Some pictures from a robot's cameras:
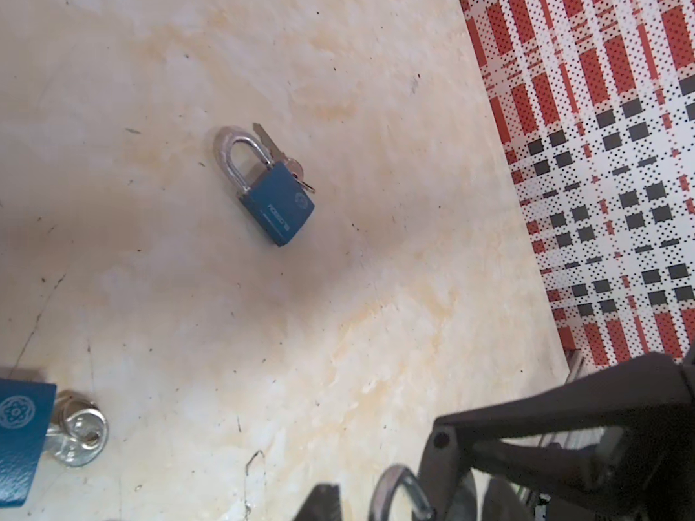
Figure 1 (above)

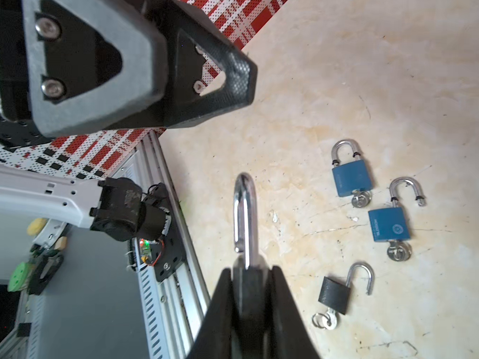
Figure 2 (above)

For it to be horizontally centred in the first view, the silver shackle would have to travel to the right.
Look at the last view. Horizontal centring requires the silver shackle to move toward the left.
